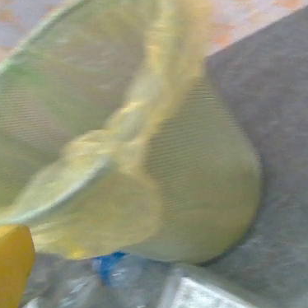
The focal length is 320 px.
1. Where's the white-labelled bottle at (214, 298) relative to the claw, left or right?
right
2. How far away along the pointing direction is the white-labelled bottle at (214, 298) from the gripper fingertips?
about 6.1 in
3. how about the white-labelled bottle at (214, 298), up or down from the tool axis in the gripper cam?
down
